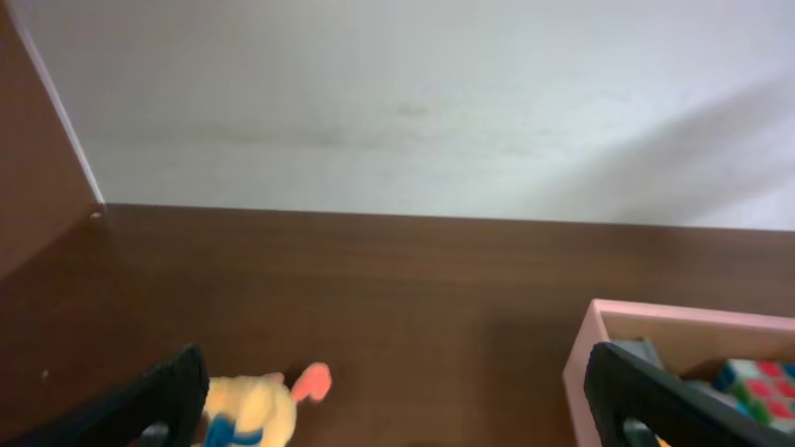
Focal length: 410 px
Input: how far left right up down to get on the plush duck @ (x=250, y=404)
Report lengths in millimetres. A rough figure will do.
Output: Translate 107 millimetres left and 170 millimetres down.
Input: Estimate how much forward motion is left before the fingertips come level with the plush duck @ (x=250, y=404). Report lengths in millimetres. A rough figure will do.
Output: About 131 millimetres.
